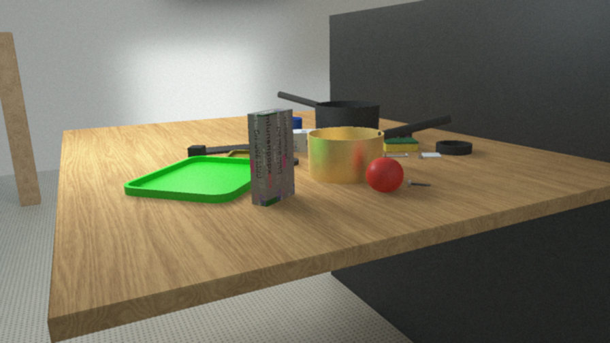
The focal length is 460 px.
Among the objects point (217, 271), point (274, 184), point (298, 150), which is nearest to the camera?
point (217, 271)

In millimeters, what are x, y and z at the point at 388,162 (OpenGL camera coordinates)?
(159, 16, -869)

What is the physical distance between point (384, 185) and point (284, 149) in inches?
7.95

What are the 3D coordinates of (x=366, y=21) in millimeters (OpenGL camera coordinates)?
(256, 623, -1889)

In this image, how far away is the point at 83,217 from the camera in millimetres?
792

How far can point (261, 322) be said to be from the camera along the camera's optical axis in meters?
2.06

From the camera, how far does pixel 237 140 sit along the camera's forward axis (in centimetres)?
147.0

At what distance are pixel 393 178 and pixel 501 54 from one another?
27.87 inches

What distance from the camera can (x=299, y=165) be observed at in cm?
112.5

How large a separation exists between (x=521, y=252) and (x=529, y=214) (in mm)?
610

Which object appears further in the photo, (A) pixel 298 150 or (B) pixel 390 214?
(A) pixel 298 150

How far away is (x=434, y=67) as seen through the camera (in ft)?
5.16

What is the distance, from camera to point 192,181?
994 mm

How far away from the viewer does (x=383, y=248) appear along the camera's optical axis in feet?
2.22

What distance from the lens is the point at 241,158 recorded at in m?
1.14

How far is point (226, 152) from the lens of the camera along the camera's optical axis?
128.0 centimetres

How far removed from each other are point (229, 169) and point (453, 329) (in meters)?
1.09

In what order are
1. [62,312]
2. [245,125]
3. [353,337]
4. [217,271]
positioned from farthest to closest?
[353,337]
[245,125]
[217,271]
[62,312]

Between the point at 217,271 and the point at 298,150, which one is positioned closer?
the point at 217,271

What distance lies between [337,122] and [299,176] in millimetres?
353

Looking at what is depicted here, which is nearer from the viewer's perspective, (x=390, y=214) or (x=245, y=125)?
(x=390, y=214)

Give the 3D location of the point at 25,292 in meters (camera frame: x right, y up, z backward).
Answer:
(-1.450, -0.627, -2.362)

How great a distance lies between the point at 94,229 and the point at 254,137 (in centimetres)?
30.4
